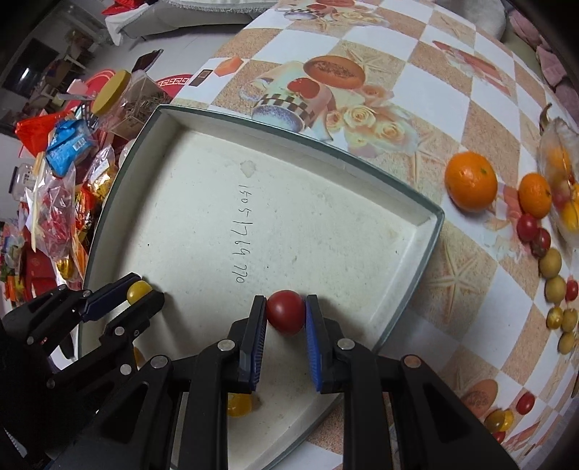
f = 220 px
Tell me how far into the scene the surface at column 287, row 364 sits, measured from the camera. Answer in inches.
I'd estimate 5.0 inches.
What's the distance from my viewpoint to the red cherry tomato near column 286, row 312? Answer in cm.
10.9 centimetres or so.
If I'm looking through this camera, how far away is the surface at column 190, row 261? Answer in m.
I'd say 0.146 metres.
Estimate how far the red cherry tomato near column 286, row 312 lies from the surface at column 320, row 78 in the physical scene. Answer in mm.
Around 174 millimetres.
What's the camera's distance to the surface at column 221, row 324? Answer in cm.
13.8 centimetres from the camera.
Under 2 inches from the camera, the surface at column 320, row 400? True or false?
False
